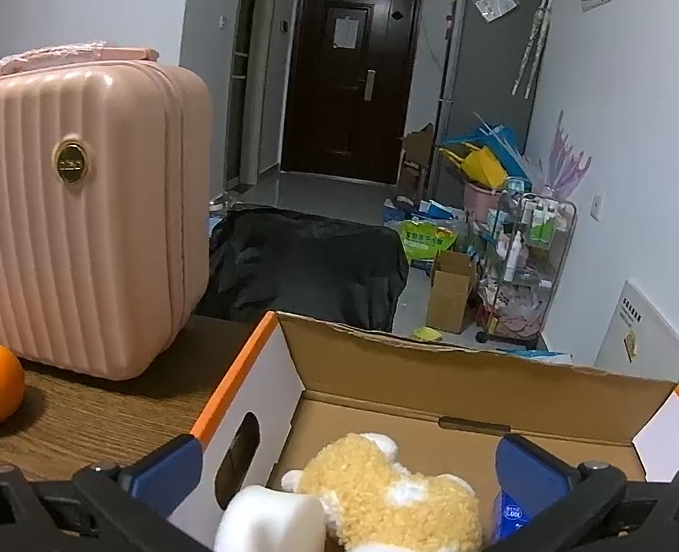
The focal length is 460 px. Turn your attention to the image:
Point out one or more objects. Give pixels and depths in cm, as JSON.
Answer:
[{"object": "yellow plush toy", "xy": [390, 500], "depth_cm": 19.9}, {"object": "open cardboard box", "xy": [477, 370], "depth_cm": 31.4}, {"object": "white foam puck", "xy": [270, 525], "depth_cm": 17.0}, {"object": "pink ribbed suitcase", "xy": [44, 209], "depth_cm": 26.1}]

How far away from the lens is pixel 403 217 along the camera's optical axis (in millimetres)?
2889

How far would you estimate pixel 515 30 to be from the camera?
2.33 m

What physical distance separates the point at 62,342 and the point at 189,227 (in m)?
0.14

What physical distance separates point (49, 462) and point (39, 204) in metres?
0.17

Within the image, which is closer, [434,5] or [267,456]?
[267,456]

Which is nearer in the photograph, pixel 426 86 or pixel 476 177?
pixel 476 177

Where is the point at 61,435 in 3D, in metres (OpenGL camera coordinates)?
(-0.198, -0.107, -0.271)

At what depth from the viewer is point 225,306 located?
1.15m

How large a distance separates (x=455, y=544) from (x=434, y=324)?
1862mm

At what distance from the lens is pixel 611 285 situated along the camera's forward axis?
1.32 m

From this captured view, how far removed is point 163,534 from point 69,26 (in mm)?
3078

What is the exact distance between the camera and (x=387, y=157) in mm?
4507

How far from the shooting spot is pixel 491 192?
7.440 ft

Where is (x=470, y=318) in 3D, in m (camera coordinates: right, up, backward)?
(0.609, -0.189, -2.090)

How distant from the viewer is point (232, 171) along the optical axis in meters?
3.67

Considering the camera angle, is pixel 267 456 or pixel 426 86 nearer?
pixel 267 456

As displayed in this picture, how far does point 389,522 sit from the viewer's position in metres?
0.19
